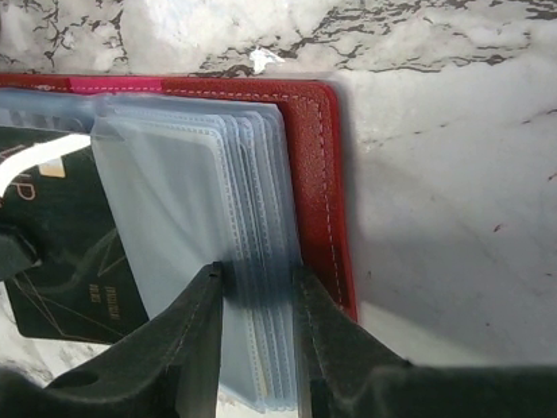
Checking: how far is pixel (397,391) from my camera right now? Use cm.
I'd estimate 3.6 cm.
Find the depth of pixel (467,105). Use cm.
Maybe 10.8 cm.
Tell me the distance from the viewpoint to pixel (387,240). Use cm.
13.4 cm from the camera.
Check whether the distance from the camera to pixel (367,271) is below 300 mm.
yes
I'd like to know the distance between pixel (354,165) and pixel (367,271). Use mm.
About 30 mm, straight-line.
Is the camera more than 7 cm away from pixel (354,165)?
yes
